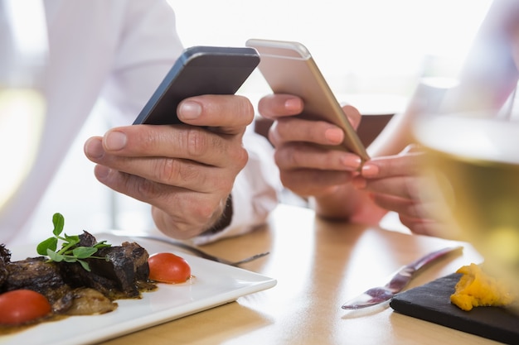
Input: how far apart the gold smartphone located at column 304, row 85 and the plated food garnish located at column 480, row 289
[centimetres]
Output: 27.1
Input: how far apart the knife located at column 395, row 281 and the black smartphone located at column 198, row 80
[centimetres]
Output: 20.8
Input: how far apart the cherry tomato located at column 168, row 268 and the cooked meat located at column 110, row 269
[centimetres]
Output: 5.3
Input: How far does the black smartphone located at column 198, row 80 lie from the point of view of this shot in centimetres?
Output: 63.6
Input: I'd like the real length of the cherry tomato located at column 168, row 268, please. [centimetres]
Output: 3.0
Input: Please tell me the depth of the cooked meat located at column 110, row 269 as seen from the camera. [centimetres]
Output: 59.5
